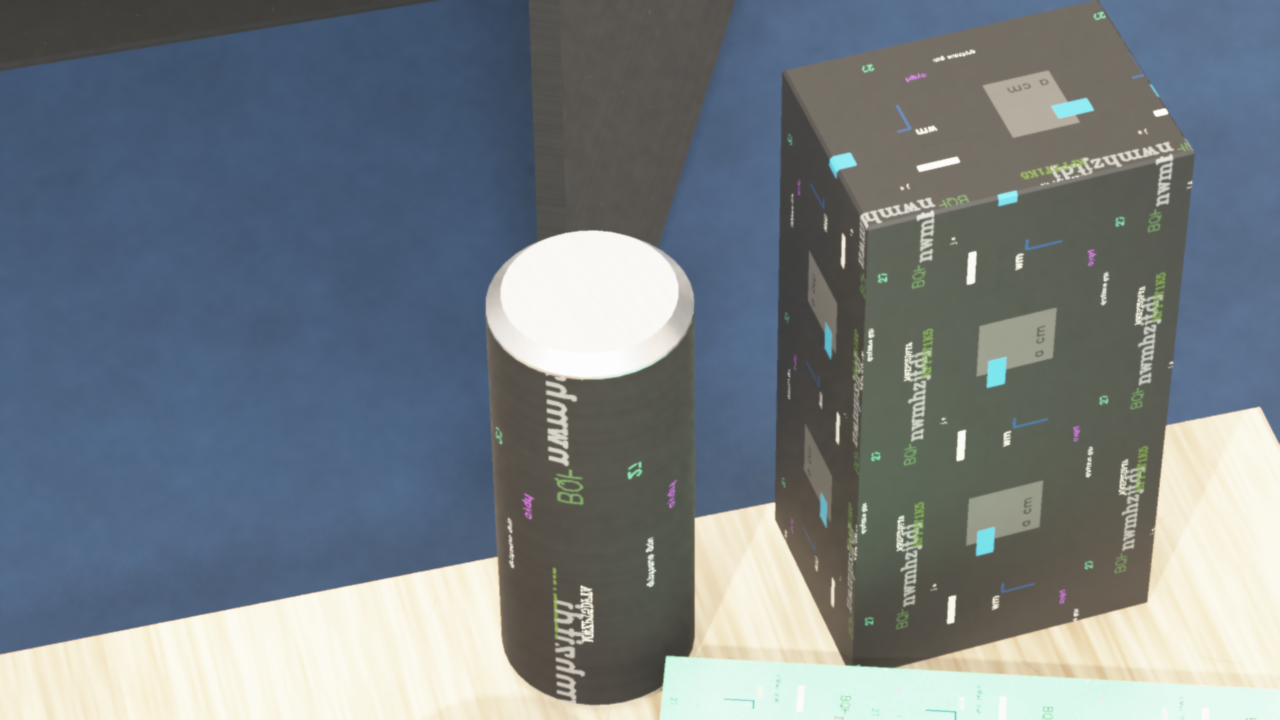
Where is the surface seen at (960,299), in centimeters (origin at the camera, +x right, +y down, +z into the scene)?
(8.1, -1.5, 110.3)

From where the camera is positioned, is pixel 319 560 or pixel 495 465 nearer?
pixel 495 465

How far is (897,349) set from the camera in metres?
1.108

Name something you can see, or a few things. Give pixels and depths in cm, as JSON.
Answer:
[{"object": "box", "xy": [975, 332], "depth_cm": 111.3}]

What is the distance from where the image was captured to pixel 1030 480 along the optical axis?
1.160m

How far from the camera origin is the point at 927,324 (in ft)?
3.628

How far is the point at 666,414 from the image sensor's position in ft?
3.657

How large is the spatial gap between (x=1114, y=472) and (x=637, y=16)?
3.298 feet

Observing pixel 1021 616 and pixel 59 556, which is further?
pixel 59 556

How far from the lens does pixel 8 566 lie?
2.156m

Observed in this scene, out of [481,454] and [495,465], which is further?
[481,454]

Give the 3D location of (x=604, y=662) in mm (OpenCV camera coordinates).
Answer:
(-9, 81, 1169)

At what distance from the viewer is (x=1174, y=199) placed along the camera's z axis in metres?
1.103

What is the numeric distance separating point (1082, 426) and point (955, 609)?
6.8 centimetres

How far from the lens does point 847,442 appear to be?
1.140m

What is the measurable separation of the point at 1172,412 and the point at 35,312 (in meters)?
0.591

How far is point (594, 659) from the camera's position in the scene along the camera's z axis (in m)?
1.168

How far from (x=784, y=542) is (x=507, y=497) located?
117 millimetres
